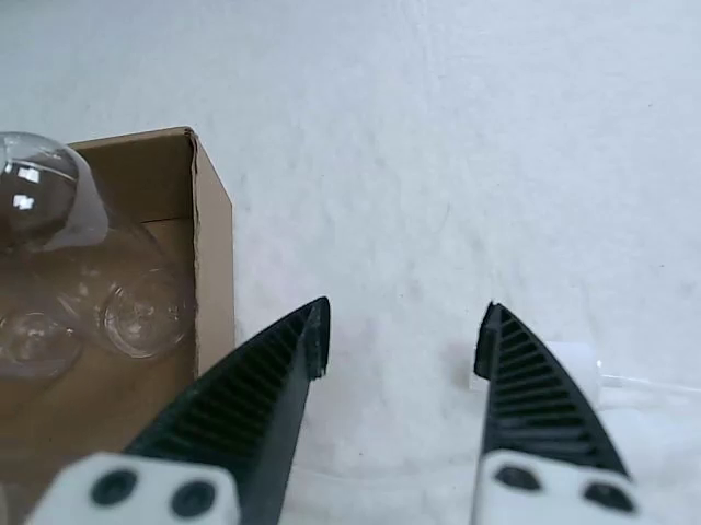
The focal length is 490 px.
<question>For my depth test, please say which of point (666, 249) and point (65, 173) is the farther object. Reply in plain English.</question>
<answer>The farther one is point (666, 249).</answer>
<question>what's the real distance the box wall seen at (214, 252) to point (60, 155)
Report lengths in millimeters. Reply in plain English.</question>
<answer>Approximately 66 mm.</answer>
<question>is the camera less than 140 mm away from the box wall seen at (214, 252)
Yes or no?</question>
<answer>No</answer>
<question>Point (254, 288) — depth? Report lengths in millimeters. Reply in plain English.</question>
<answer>213 mm from the camera.</answer>
